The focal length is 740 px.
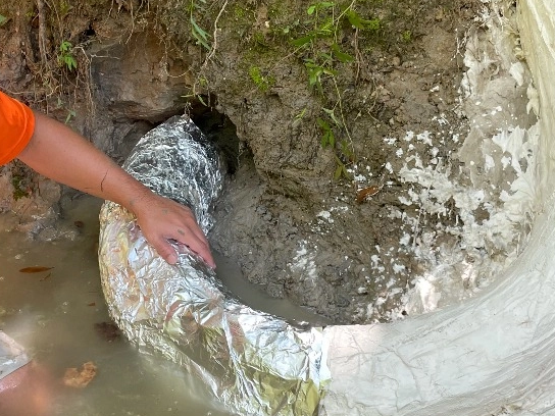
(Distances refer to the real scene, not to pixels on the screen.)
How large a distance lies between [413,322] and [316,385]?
0.33 m

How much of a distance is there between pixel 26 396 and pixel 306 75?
141cm

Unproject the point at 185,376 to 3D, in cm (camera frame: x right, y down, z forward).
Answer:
(-29, 52, 227)

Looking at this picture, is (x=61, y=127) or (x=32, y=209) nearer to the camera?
(x=61, y=127)

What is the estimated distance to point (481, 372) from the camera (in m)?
2.04

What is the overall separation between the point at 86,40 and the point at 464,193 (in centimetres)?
165

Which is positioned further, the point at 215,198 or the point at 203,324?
the point at 215,198

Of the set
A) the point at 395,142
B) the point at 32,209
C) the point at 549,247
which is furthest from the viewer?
the point at 32,209

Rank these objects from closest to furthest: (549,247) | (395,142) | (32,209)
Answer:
(549,247) < (395,142) < (32,209)

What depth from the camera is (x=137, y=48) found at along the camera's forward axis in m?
3.04

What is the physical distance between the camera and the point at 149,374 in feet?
7.65

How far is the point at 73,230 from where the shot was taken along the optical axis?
2.99 meters

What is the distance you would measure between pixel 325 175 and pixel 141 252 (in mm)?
727

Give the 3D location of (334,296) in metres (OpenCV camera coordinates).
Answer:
(0.19, 0.30, 2.59)

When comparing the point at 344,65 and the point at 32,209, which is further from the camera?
the point at 32,209

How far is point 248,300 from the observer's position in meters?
2.62

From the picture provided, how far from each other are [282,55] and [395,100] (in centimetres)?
42

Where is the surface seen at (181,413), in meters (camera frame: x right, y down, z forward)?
(-0.29, 0.62, 2.23)

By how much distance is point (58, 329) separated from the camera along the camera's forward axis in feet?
8.30

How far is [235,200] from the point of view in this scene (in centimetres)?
286

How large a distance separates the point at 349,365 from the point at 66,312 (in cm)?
109

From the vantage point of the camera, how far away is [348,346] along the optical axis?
6.91ft

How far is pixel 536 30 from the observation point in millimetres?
2226
